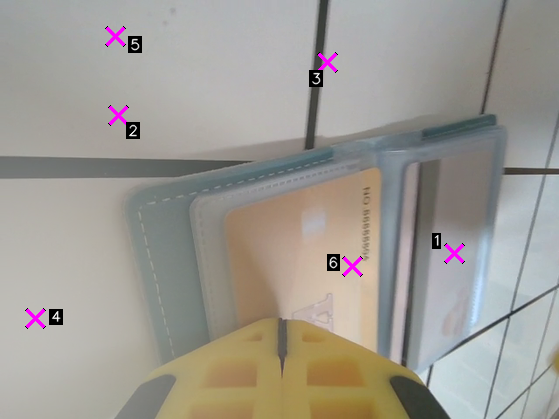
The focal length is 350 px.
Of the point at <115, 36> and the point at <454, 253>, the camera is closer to the point at <115, 36>.
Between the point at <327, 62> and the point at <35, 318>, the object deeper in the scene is the point at <327, 62>.
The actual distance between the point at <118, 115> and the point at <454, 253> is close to 13.7 cm.
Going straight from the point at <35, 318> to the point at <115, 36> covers 5.7 cm.
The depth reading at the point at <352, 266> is 10.9 cm.
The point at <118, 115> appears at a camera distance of 6.8 cm.
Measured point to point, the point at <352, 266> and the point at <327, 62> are 6.1 cm apart.
